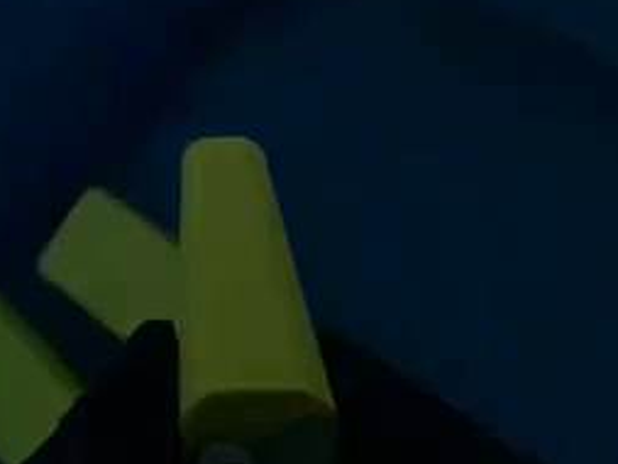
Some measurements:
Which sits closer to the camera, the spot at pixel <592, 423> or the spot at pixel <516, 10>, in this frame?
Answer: the spot at pixel <592, 423>
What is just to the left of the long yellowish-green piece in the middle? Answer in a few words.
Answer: Another yellowish-green piece, tilted
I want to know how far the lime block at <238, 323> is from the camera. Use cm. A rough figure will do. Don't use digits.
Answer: nine centimetres
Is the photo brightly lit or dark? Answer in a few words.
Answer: Very dark and dim
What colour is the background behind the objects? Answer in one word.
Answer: Blue
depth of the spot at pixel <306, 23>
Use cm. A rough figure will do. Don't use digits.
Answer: nineteen centimetres
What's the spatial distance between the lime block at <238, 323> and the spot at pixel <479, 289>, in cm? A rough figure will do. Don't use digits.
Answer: ten centimetres
